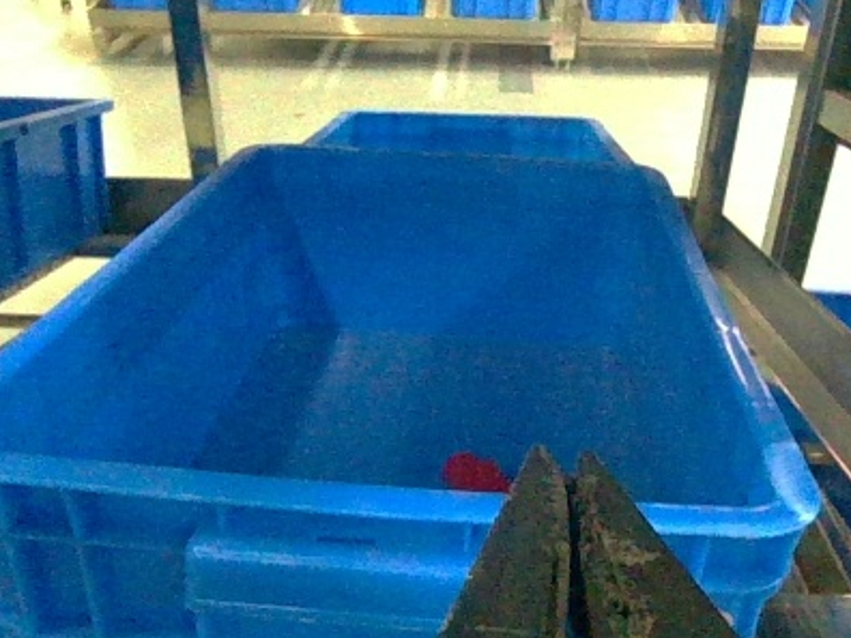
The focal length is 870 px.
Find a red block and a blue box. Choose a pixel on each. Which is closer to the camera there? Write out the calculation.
Red block: at (471, 473), depth ≈ 51.6 cm
Blue box: at (97, 394), depth ≈ 41.5 cm
Depths: 41.5 < 51.6
Closer: blue box
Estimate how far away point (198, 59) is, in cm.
104.2
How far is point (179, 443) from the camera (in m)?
0.512
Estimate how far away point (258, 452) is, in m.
0.580
